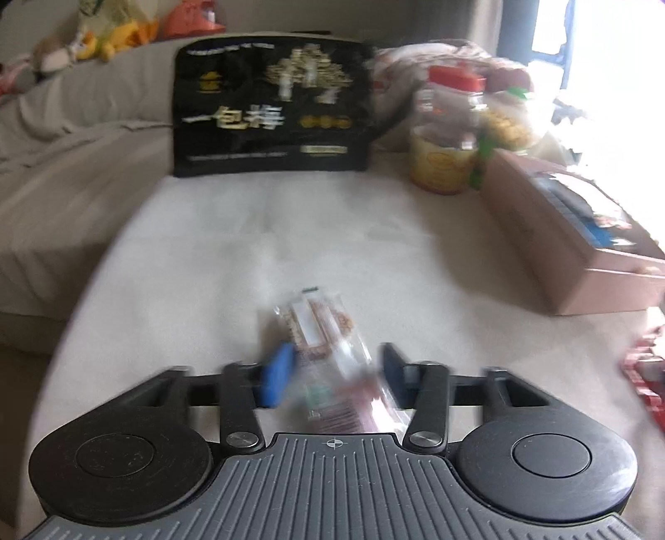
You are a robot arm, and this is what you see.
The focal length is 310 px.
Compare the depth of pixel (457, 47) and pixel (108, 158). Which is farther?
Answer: Pixel (108, 158)
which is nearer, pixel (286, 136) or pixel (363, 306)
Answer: Pixel (363, 306)
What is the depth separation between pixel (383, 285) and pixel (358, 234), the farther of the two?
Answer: 0.04 m
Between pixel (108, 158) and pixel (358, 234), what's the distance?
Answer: 0.64 m
